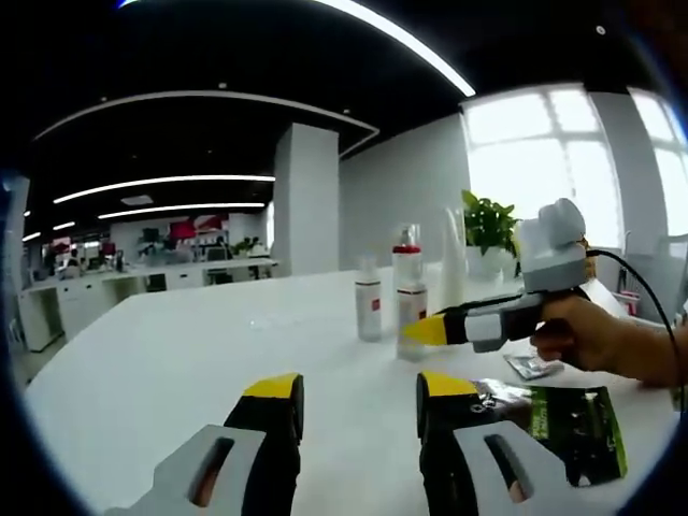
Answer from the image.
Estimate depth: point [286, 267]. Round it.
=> roughly 9ft
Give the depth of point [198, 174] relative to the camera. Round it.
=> roughly 11ft
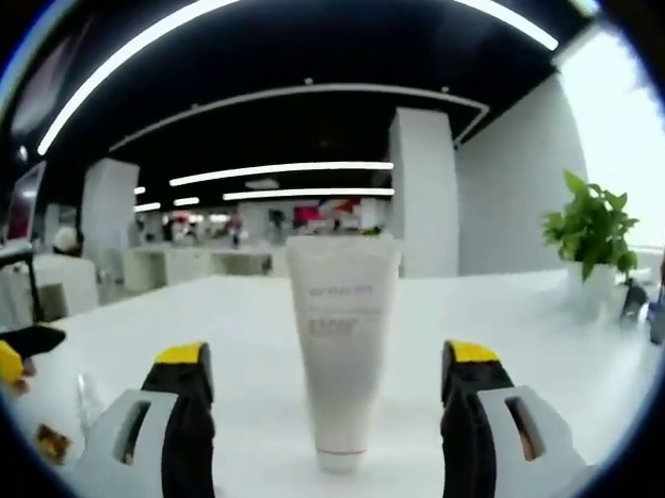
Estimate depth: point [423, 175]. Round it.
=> roughly 8ft
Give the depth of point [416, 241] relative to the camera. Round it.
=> roughly 8ft
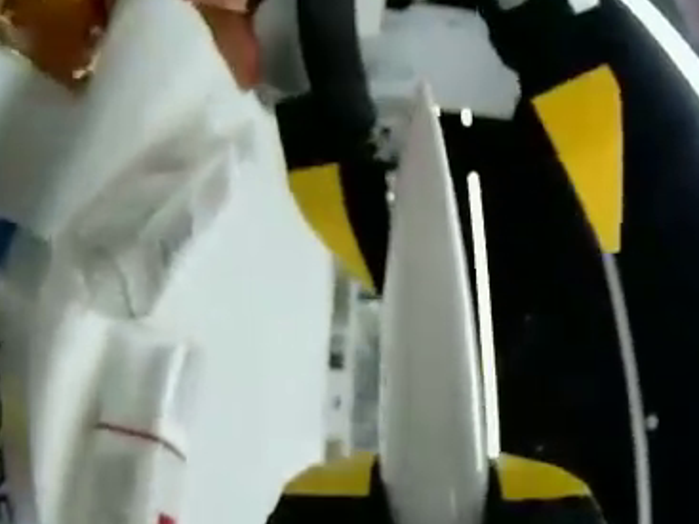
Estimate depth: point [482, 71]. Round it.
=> roughly 13ft
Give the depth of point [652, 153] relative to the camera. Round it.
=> roughly 8ft
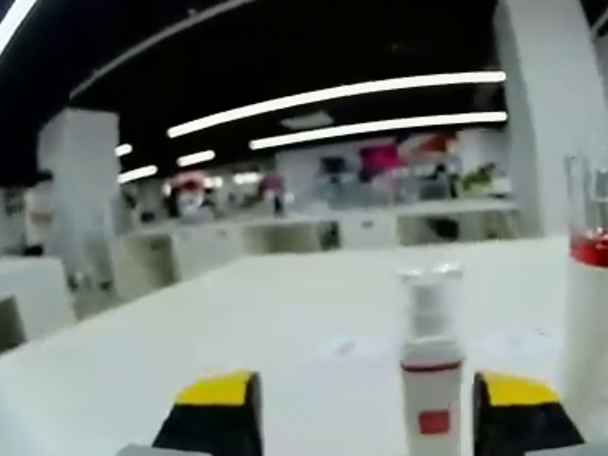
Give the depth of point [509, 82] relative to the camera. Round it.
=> roughly 8ft
